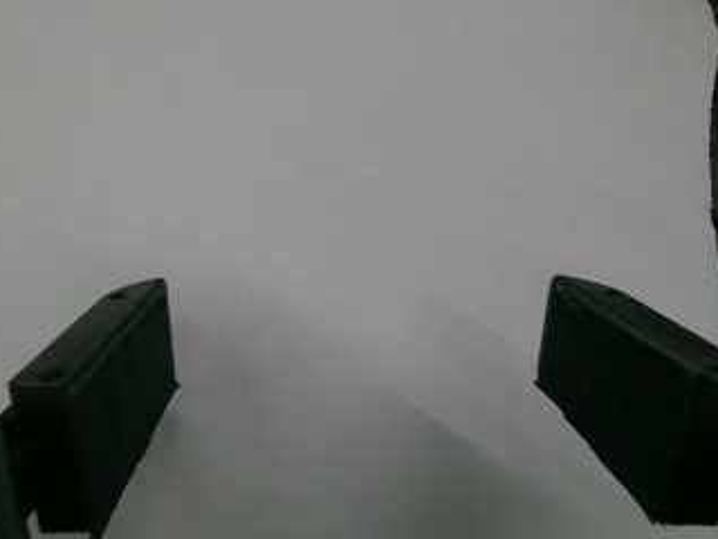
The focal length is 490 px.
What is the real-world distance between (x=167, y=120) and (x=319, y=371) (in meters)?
0.102

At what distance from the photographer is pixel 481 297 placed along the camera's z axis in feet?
0.516

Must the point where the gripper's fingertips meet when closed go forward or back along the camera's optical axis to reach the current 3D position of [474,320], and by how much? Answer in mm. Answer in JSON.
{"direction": "forward", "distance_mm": 39}

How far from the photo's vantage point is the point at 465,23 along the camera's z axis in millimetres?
263

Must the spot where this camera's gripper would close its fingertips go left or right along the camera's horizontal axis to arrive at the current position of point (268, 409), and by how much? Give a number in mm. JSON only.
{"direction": "left", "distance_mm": 21}

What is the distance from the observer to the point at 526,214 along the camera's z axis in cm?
18.7

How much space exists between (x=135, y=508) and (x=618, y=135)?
244 millimetres

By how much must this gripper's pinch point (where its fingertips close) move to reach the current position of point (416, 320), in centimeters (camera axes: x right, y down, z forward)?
(1.8, 0.6, 3.2)

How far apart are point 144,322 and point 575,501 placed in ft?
0.374

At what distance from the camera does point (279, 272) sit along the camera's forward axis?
0.140 meters

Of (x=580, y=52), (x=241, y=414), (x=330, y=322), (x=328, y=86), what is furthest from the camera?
(x=580, y=52)

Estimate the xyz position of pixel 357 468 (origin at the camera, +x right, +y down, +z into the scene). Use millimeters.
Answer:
(-1, 47, 116)

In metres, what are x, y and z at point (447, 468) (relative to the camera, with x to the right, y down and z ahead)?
(0.022, 0.049, 0.123)

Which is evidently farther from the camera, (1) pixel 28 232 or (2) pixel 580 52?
(2) pixel 580 52

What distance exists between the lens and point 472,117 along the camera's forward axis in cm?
21.3

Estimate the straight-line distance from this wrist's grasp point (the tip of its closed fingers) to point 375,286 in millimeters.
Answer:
36

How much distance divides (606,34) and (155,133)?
276 mm

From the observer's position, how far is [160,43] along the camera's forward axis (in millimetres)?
184

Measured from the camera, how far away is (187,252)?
0.135 meters

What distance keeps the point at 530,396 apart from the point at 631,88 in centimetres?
20.5

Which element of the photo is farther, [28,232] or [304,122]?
[304,122]

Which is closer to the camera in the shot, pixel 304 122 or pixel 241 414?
pixel 241 414

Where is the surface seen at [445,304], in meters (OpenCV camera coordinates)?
(0.026, 0.011, 0.151)

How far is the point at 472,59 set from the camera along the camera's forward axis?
24.3cm

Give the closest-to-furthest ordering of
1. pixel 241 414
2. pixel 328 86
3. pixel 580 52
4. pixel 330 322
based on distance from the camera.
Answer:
1. pixel 241 414
2. pixel 330 322
3. pixel 328 86
4. pixel 580 52

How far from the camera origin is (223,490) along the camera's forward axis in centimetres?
10.4

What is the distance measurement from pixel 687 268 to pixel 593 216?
38mm
